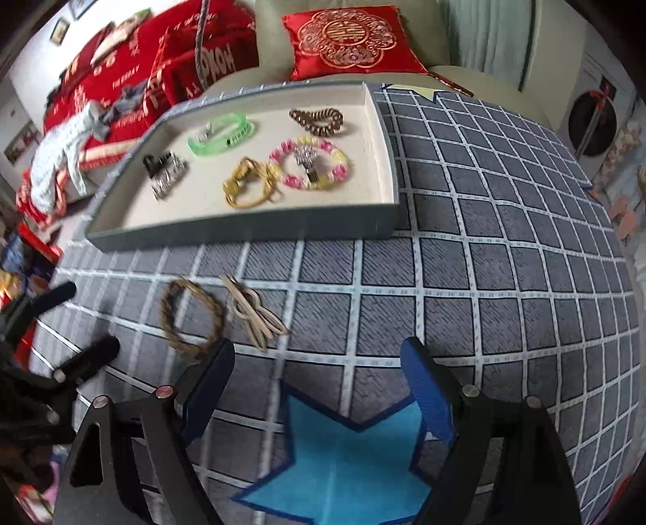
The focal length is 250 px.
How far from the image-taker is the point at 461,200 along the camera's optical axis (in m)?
0.173

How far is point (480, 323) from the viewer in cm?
13.0

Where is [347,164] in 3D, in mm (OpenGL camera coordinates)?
(26, 92, -192)

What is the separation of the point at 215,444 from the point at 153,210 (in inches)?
8.65

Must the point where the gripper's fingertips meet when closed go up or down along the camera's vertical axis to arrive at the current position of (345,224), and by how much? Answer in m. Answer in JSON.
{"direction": "up", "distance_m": 0.068}

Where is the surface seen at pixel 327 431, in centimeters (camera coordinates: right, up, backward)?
(0.6, -8.5, -11.6)

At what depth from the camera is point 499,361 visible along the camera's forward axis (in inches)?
4.60

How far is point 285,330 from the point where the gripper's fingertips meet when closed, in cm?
2.5

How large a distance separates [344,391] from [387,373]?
0.026 meters

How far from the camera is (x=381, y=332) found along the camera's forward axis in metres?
0.137

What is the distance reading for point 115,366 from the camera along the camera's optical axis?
5.65 inches

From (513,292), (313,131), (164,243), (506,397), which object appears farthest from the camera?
(313,131)

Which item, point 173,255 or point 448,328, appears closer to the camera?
point 448,328

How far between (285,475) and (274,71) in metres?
0.925

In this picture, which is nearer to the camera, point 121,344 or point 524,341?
point 524,341

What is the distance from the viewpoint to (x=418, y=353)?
9.4 centimetres

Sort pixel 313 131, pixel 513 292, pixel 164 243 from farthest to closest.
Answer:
1. pixel 313 131
2. pixel 164 243
3. pixel 513 292

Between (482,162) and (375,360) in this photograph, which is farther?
(482,162)

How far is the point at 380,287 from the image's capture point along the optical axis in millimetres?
149

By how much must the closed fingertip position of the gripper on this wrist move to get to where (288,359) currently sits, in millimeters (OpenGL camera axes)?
(-17, -11, -7)

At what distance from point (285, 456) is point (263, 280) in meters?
0.111

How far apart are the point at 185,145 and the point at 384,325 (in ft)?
1.029

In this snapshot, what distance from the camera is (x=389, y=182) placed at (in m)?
0.157

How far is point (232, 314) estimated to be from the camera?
15.3 centimetres

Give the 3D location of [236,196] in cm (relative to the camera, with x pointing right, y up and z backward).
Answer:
(-6.7, 6.7, -19.5)

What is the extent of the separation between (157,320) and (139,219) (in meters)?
0.124

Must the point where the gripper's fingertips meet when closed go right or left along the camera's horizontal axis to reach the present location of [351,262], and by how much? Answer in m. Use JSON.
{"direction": "right", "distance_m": 0.021}
